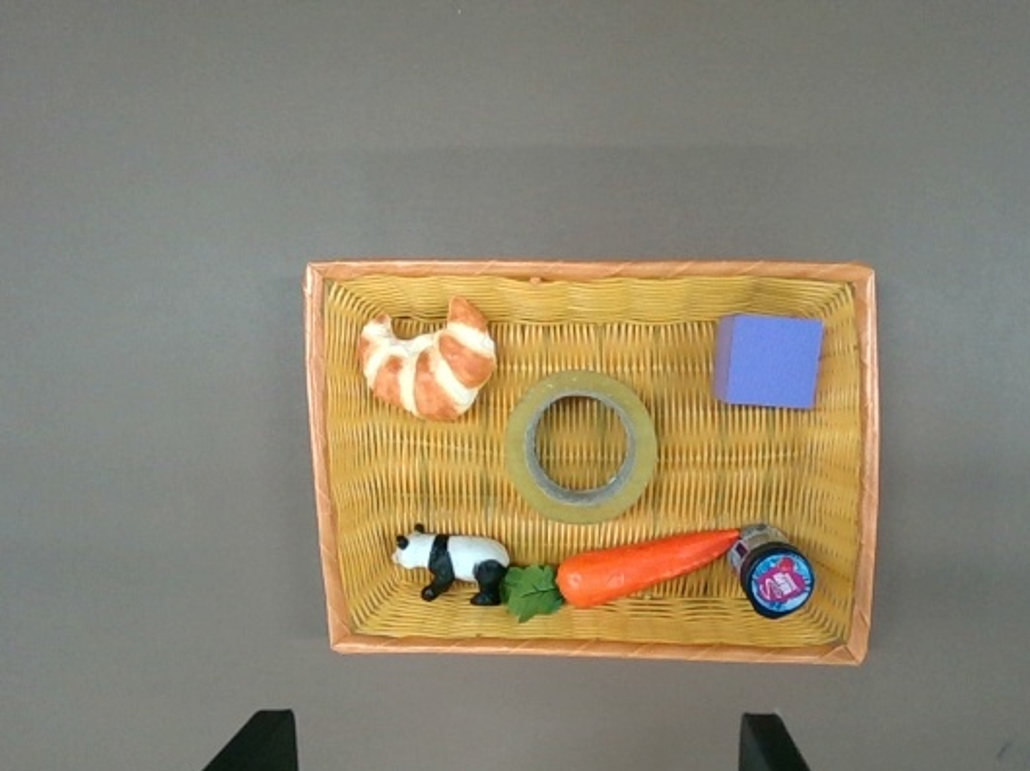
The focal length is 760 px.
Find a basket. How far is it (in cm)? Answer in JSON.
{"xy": [634, 321], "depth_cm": 57.3}
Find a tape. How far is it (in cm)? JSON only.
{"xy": [574, 505], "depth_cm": 56.1}
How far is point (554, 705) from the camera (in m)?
0.619
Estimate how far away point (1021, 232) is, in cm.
55.9
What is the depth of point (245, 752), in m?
0.130
